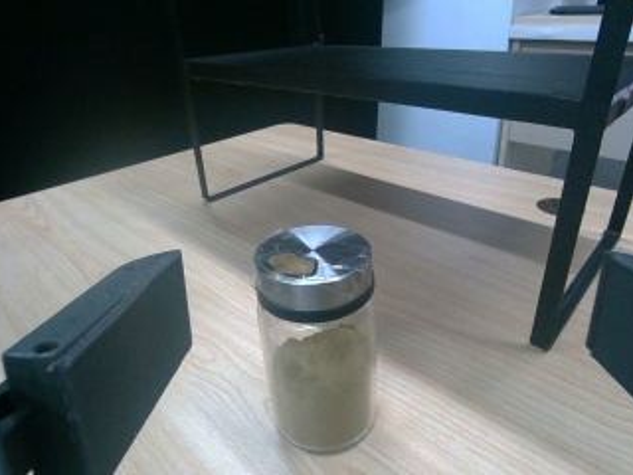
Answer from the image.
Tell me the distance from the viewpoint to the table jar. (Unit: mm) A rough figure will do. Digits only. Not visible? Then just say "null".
247

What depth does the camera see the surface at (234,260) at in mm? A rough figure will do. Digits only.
532

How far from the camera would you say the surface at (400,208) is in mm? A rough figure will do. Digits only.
630

